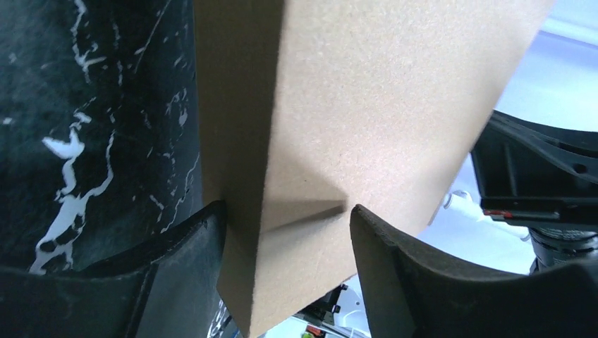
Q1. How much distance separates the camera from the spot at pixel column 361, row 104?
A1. 0.109 m

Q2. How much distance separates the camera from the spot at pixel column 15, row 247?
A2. 0.092 m

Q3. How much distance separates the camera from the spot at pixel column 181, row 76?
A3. 0.134 m

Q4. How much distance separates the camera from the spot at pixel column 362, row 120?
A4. 0.115 m

